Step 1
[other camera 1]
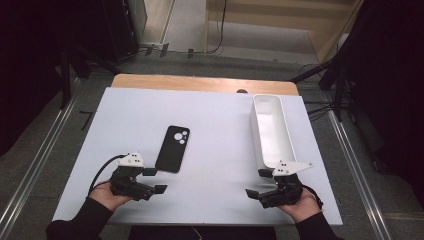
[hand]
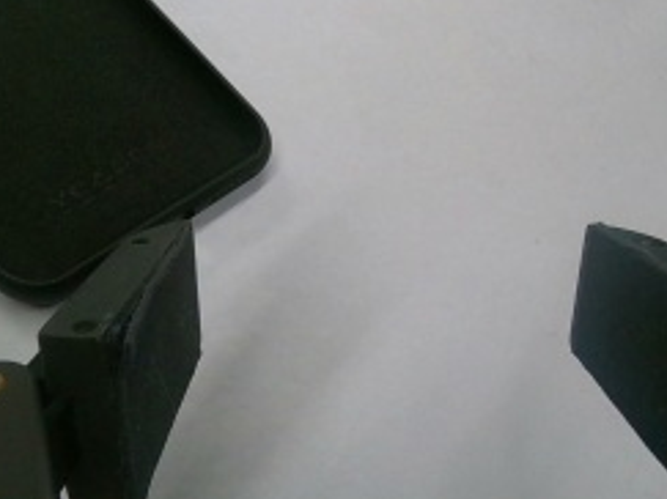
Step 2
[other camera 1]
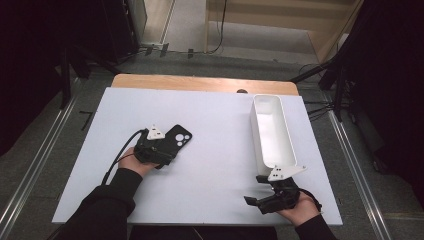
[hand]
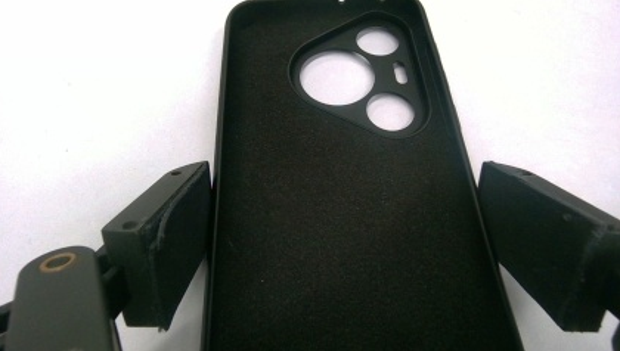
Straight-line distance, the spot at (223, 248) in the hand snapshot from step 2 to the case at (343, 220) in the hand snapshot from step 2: 3.3 cm.
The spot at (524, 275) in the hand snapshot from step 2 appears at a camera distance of 7.4 cm.
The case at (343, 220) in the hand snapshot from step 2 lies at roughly 8.8 cm from the camera.
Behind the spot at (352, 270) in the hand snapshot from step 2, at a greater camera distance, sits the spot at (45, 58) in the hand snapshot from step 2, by 5.1 cm.
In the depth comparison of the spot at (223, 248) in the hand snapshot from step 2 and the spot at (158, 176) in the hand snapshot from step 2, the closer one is the spot at (223, 248) in the hand snapshot from step 2.
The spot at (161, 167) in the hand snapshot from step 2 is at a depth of 11.0 cm.
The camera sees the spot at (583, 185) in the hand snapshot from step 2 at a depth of 10.6 cm.
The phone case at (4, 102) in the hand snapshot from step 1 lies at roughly 15.2 cm from the camera.
